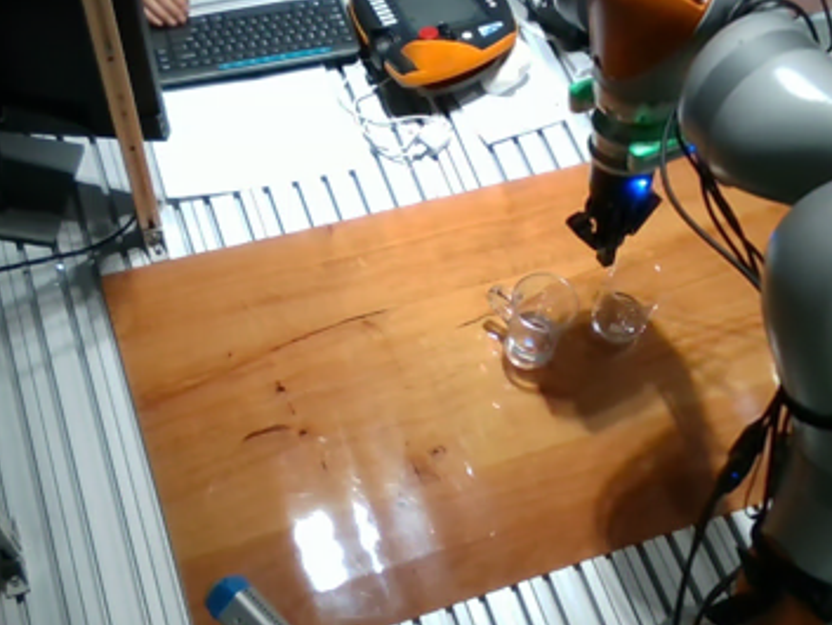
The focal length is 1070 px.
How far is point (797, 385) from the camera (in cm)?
84.6
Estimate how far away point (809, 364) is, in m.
0.809
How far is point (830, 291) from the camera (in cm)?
76.2
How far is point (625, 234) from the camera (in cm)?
131.1
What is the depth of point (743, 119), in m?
0.885
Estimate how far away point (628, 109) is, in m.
1.128
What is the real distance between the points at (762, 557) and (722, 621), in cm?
8.2
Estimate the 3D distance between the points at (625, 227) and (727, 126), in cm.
40.0
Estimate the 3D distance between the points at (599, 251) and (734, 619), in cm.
51.1
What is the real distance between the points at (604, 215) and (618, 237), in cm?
6.1
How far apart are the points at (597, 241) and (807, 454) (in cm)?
47.0
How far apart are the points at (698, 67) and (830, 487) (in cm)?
37.6
